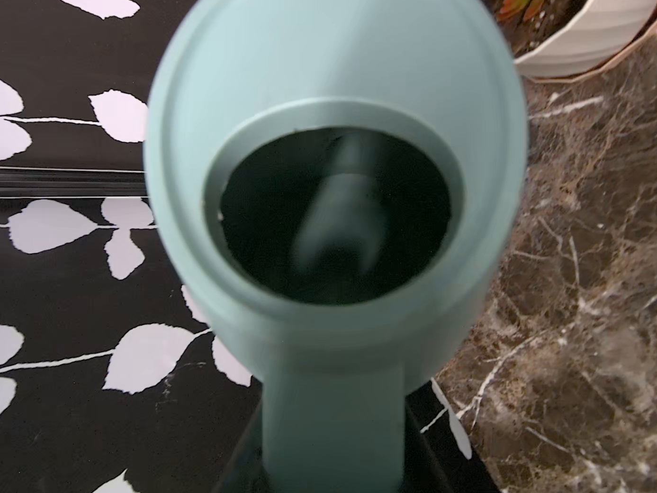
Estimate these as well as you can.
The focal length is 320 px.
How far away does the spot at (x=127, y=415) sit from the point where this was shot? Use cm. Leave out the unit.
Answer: 36.5
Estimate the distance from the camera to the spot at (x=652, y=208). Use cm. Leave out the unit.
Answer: 25.4
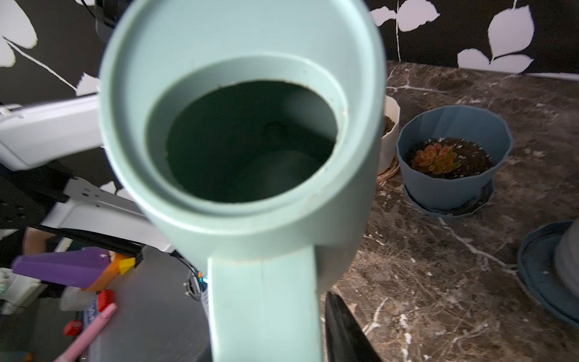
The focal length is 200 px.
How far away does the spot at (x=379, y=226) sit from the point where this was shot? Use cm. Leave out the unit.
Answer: 41.2
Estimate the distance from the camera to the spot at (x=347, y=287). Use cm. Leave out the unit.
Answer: 38.4
